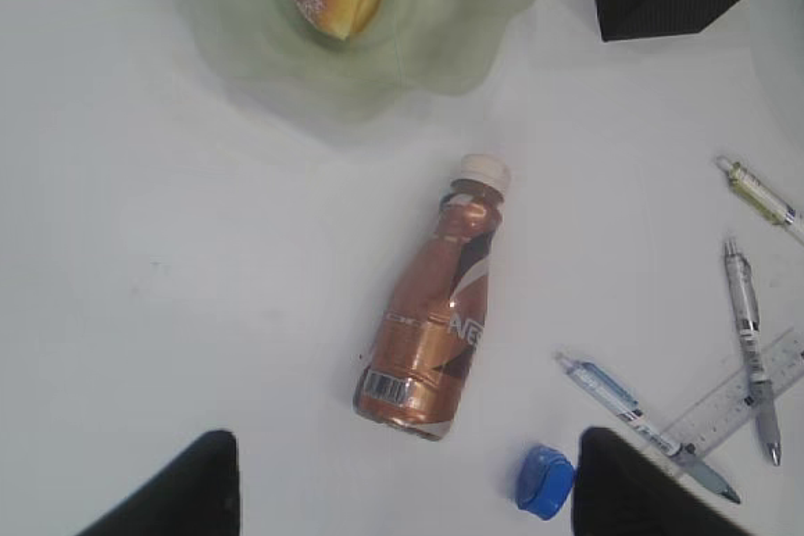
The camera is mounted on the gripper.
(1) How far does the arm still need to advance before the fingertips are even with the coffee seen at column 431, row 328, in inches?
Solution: It's 9.2 inches.
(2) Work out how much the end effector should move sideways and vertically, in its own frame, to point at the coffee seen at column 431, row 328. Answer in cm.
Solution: It's 1.5 centimeters right and 7.3 centimeters down in the gripper's frame.
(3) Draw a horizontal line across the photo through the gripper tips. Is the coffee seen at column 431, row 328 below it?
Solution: No.
